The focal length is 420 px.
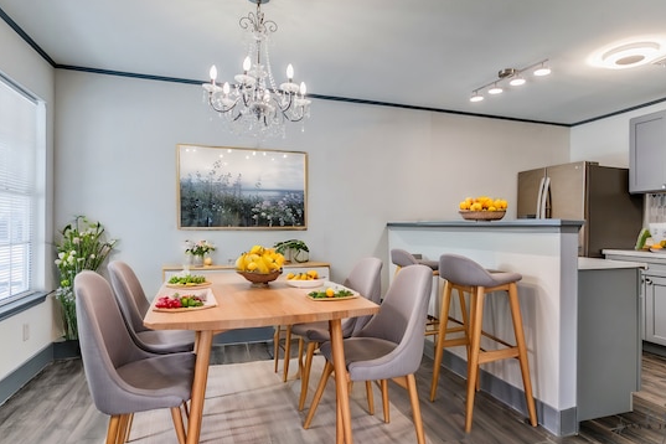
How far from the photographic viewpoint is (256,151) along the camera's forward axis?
4240mm

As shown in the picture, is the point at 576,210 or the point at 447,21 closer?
the point at 447,21

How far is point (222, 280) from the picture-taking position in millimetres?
2781

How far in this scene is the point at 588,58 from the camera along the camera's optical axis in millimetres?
3252

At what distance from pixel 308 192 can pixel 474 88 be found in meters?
1.98

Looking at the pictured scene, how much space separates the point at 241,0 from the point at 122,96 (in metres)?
1.93

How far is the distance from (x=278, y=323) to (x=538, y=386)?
169 cm

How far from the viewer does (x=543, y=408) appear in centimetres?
235

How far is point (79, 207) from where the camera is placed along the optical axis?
3770mm

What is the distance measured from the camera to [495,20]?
2.68m

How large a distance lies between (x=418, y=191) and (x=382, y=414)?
2.84 m

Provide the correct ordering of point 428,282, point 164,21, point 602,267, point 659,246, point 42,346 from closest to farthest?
point 428,282
point 602,267
point 164,21
point 42,346
point 659,246

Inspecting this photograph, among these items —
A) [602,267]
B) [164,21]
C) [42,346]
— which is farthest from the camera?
[42,346]

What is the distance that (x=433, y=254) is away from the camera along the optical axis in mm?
3604

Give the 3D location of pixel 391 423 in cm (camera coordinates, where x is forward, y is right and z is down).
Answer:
(240, 34, 117)

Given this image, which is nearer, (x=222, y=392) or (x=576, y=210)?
(x=222, y=392)

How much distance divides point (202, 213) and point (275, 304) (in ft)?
7.88

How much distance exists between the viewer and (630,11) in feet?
8.21

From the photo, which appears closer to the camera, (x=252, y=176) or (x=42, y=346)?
(x=42, y=346)

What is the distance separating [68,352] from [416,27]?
151 inches

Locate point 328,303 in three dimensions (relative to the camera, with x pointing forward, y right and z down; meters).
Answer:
(1.95, -0.02, 0.38)

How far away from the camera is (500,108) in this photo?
4.75 meters

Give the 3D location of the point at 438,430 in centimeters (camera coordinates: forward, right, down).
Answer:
(232, 59, 117)
